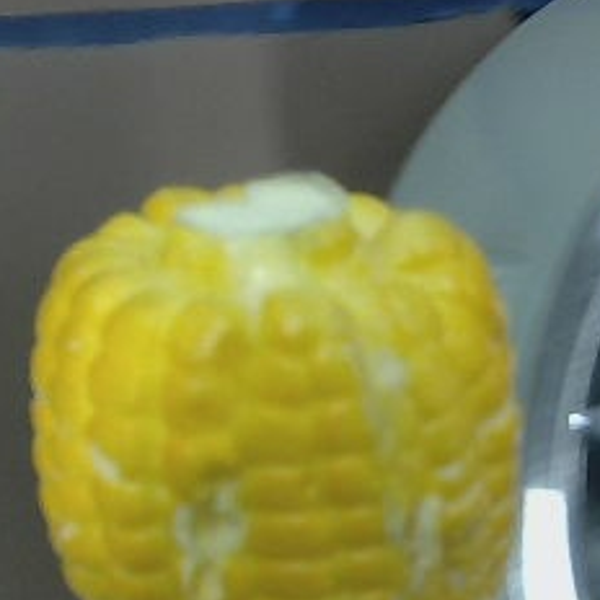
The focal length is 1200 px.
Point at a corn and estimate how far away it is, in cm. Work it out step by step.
Location: (275, 399)
Edge pixels: (45, 514), (513, 514)
Span in the image = 513 − 45 = 468 px
Real span ≈ 4.7 cm
Distance from the camera = focal length × real span ÷ span in the image = 1200 × 4.7 ÷ 468 = 12.1 cm
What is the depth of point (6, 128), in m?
0.362
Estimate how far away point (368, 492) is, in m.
0.111
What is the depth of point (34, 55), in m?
0.363
